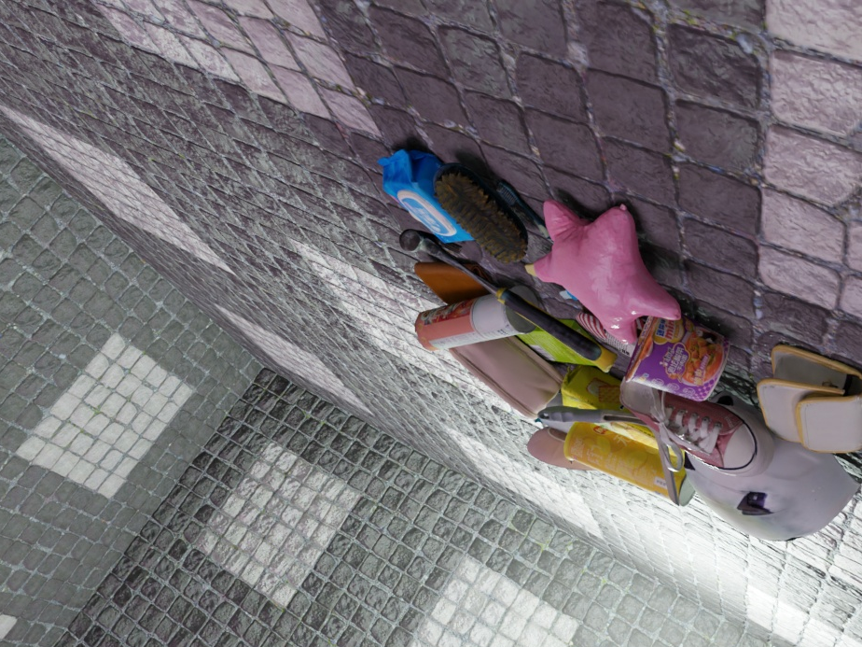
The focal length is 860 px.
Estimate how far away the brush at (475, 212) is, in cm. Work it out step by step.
Edges: (439, 168), (526, 255)
Physical size across the line of sight ≈ 14.7 cm
Size in the image = √((526 − 439)² + (255 − 168)²) = 123 px
Distance from the camera = focal length × physical size / size in the image = 860 × 14.7 / 123 = 102.8 cm
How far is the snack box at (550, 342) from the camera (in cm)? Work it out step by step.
Edges: (518, 335), (595, 364)
Physical size across the line of sight ≈ 12.7 cm
Size in the image = √((595 − 518)² + (364 − 335)²) = 82 px
Distance from the camera = focal length × physical size / size in the image = 860 × 12.7 / 82 = 133.2 cm
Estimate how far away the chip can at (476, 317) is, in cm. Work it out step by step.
Edges: (416, 336), (539, 302)
Physical size across the line of sight ≈ 19.3 cm
Size in the image = √((539 − 416)² + (336 − 302)²) = 128 px
Distance from the camera = focal length × physical size / size in the image = 860 × 19.3 / 128 = 129.7 cm
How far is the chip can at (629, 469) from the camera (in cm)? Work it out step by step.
Edges: (564, 439), (694, 492)
Physical size across the line of sight ≈ 22.1 cm
Size in the image = √((694 − 564)² + (492 − 439)²) = 140 px
Distance from the camera = focal length × physical size / size in the image = 860 × 22.1 / 140 = 135.8 cm
